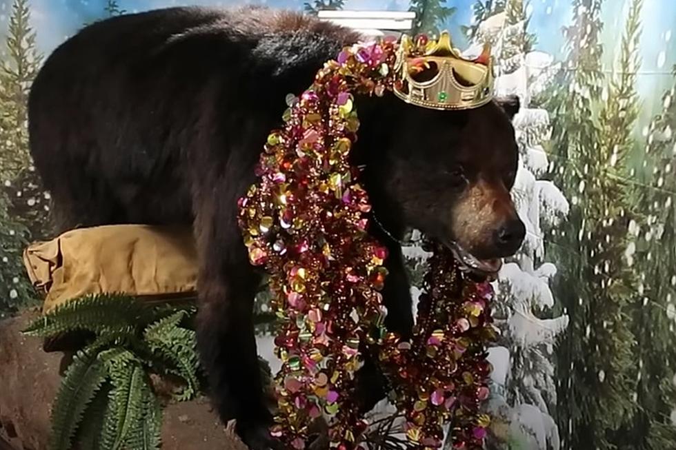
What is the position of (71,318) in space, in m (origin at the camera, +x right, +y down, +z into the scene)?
(-0.50, 0.17, 1.69)

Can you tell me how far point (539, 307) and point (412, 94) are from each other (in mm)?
836

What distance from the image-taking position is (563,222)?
189cm

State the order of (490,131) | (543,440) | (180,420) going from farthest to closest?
(543,440)
(180,420)
(490,131)

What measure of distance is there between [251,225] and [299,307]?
17 centimetres

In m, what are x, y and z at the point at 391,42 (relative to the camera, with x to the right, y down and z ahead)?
(0.08, -0.29, 1.43)

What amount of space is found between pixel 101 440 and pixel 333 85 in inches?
30.4

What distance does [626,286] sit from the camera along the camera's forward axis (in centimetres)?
157

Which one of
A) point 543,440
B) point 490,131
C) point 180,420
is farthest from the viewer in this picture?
point 543,440

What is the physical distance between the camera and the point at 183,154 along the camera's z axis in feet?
5.77

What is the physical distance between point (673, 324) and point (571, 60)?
0.65m

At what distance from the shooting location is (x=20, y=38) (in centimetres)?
228

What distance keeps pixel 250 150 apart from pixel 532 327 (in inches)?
33.2

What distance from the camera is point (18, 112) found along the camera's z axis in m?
2.32

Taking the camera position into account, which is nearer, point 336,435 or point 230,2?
point 336,435

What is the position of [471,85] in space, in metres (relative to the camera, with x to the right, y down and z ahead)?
(0.20, -0.21, 1.35)

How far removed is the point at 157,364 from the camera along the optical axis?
1.74 meters

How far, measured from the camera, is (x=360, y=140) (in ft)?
4.86

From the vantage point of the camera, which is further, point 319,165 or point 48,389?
point 48,389

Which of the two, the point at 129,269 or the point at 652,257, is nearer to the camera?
the point at 652,257

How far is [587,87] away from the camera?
1.75m

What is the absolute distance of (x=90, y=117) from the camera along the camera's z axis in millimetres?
1936

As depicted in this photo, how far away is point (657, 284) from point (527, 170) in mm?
645
